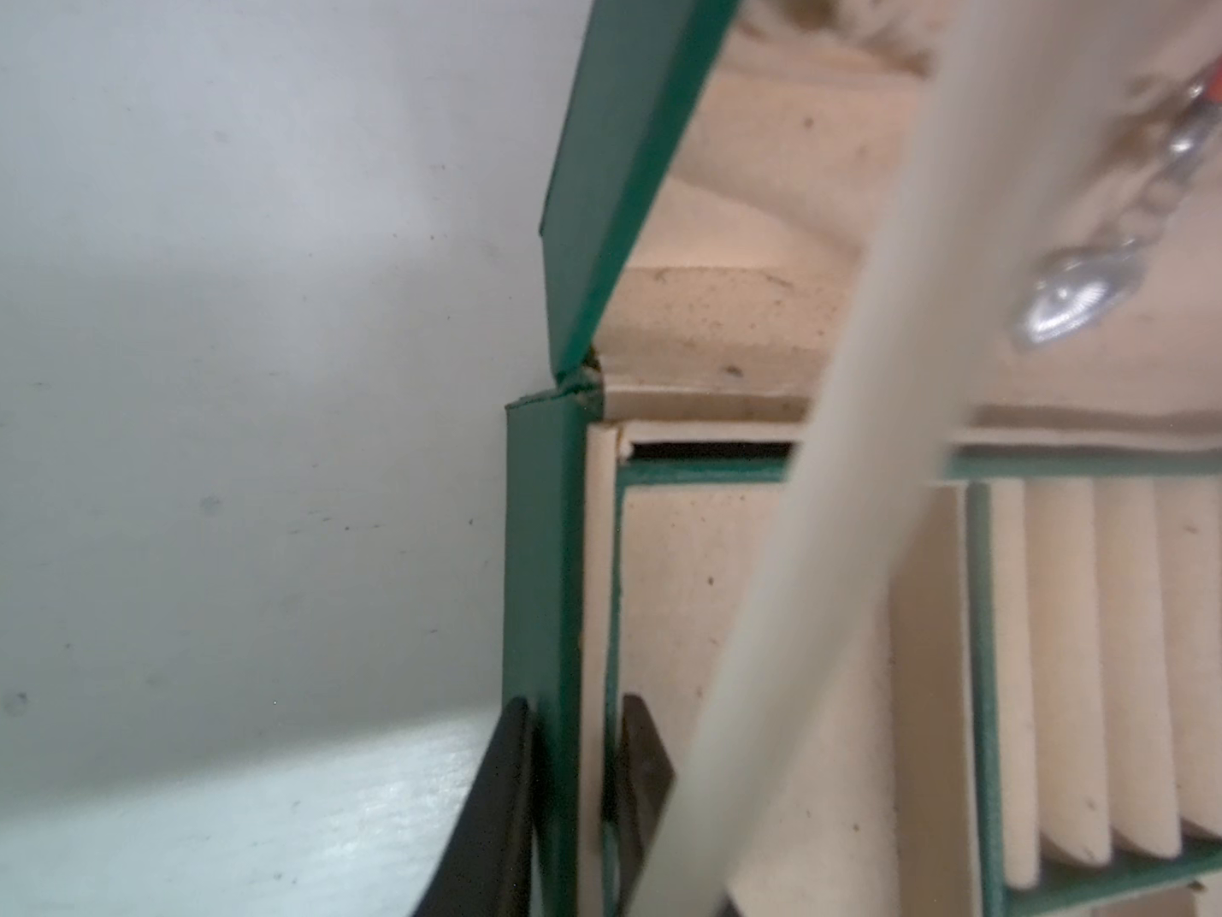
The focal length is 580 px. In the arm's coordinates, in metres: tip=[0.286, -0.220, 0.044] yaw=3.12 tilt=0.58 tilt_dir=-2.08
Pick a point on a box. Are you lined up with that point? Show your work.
Box: pixel (1103, 726)
Going straight down, the gripper lands at: (528, 638)
Gap right in the picture ≈ 0.121 m
Gap up in the picture ≈ -0.017 m
Picture right, in the arm's axes = (cos(yaw), sin(yaw)) = (cos(3.12), sin(3.12)) = (-1.000, 0.022)
Picture up, in the arm's axes = (-sin(yaw), cos(yaw)) = (-0.022, -1.000)
Move = gap right × picture right + gap up × picture up = 0.121 × (-1.000, 0.022) + (-0.017) × (-0.022, -1.000) = (-0.121, 0.020) m
New position = tip + move = (0.286, -0.220) + (-0.121, 0.020) = (0.165, -0.200) m
Distance to move = √((-0.121)² + 0.020²) = 0.123 m
Lined up (within 0.02 m)? 0.123 ≥ 0.02, so no
